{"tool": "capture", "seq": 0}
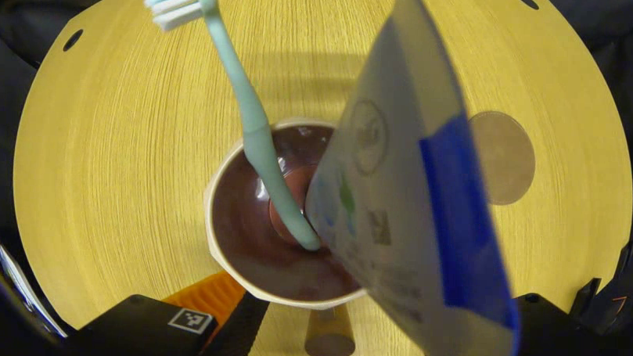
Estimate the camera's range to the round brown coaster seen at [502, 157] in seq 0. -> Somewhere near 215 mm.
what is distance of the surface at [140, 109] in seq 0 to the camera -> The camera is 233 mm from the surface at [140, 109] in seq 0.
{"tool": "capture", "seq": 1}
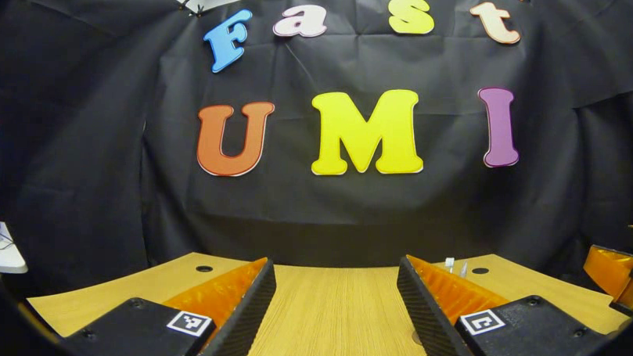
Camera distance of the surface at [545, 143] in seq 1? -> It's about 461 mm away.
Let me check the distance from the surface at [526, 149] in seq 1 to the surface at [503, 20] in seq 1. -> Estimated: 501 mm.
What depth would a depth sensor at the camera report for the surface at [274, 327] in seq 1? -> Roughly 319 mm.
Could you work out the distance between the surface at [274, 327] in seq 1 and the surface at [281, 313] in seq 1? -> Looks like 48 mm.
